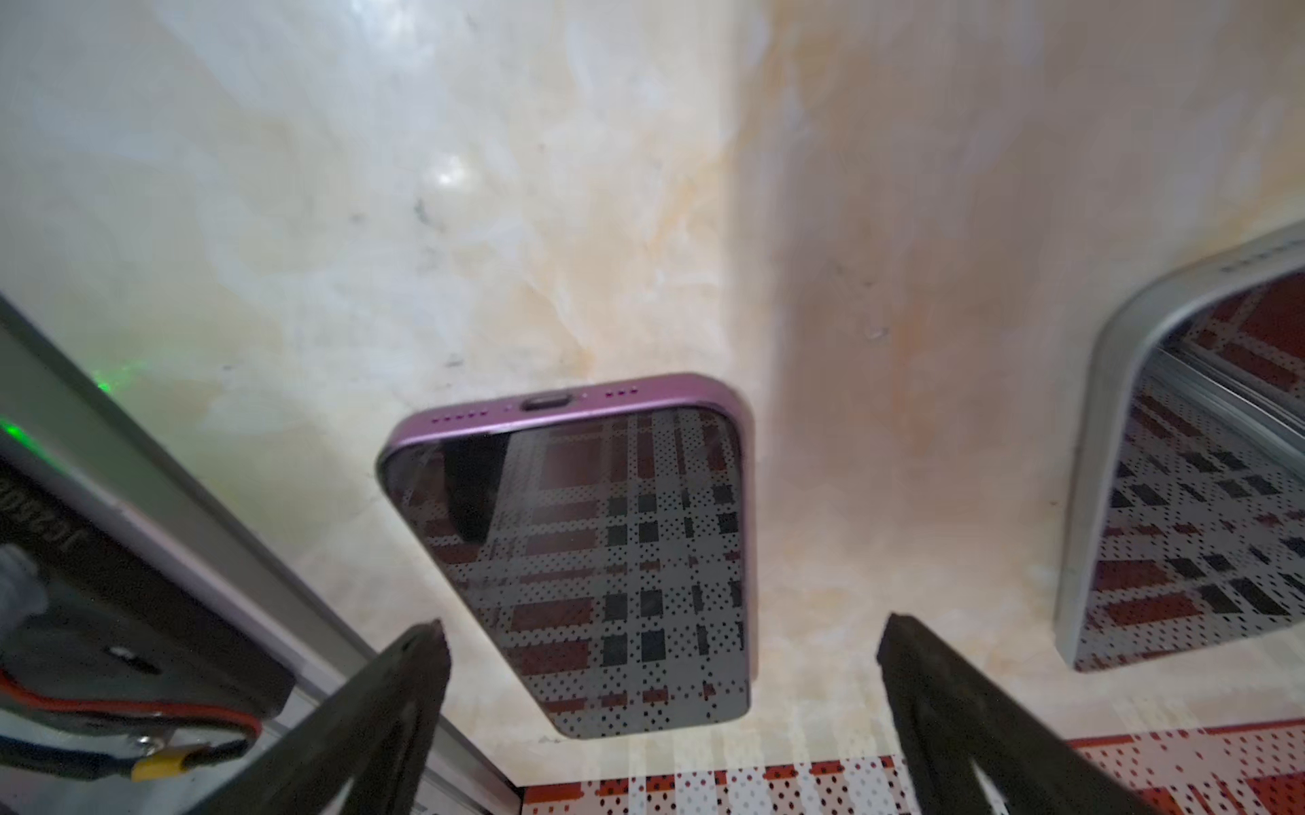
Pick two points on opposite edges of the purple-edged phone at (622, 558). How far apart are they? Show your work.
True span ≈ 7.7 cm
Edges: (451, 581), (750, 541)
Span in pixels = √((750 − 451)² + (581 − 541)²) = 302 px
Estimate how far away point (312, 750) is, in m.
0.063
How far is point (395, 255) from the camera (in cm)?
7.2
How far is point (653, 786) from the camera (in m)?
0.298
